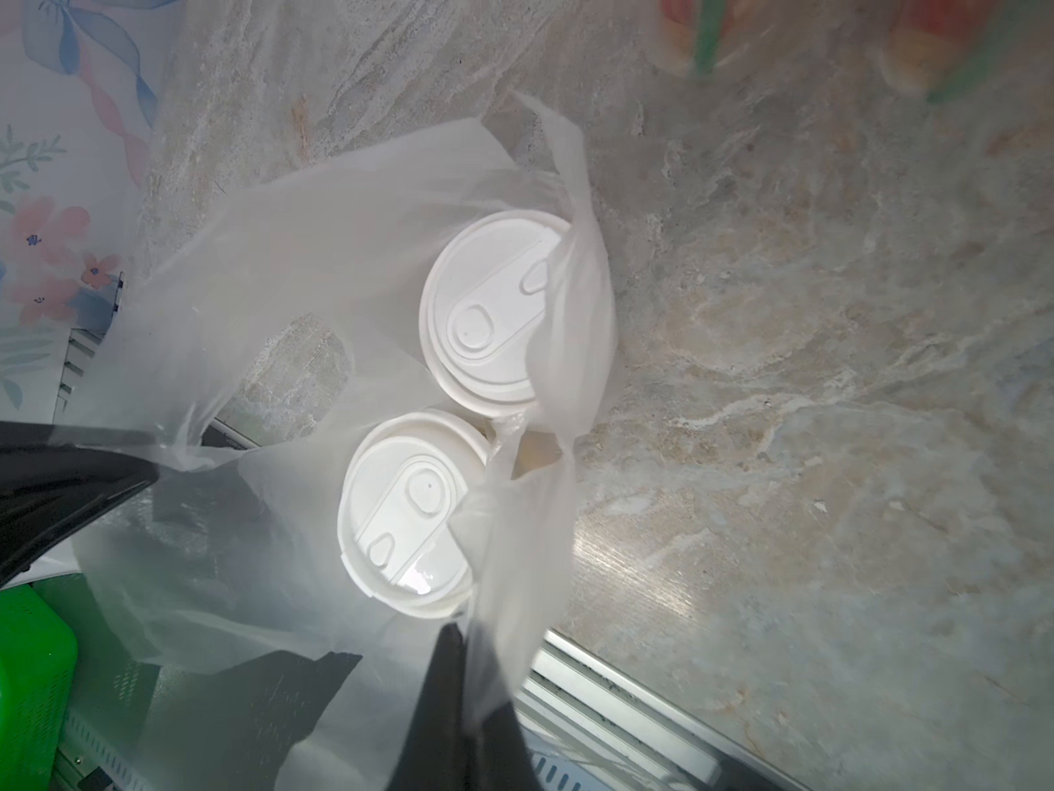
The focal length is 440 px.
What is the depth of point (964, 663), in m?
0.297
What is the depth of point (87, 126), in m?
0.511
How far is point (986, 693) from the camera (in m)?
0.294
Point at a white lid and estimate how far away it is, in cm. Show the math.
Pixel: (482, 308)
Endpoints: (423, 294), (541, 319)
Size in the image = √((541 - 423)² + (319 - 294)²) = 121 px
True size ≈ 5.5 cm
Distance from the camera = focal length · true size / size in the image = 440 · 5.5 / 121 = 20.0 cm
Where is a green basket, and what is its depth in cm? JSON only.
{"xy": [16, 633], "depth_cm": 54.1}
